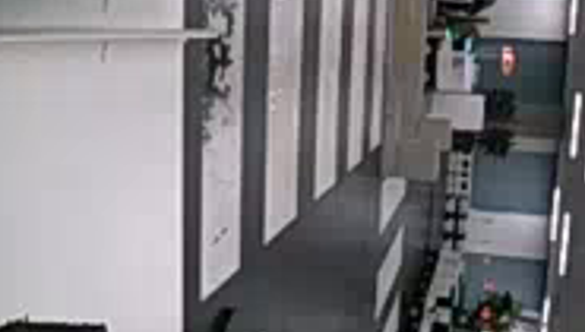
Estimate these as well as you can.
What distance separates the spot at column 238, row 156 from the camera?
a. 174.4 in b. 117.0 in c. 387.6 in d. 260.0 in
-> b
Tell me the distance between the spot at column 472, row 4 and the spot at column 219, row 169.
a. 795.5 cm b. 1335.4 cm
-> a
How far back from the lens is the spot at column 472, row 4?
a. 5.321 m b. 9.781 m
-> b
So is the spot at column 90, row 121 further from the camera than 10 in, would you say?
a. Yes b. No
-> a
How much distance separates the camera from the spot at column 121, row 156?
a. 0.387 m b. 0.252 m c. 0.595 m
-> c
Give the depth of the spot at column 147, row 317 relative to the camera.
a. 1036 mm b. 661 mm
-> b
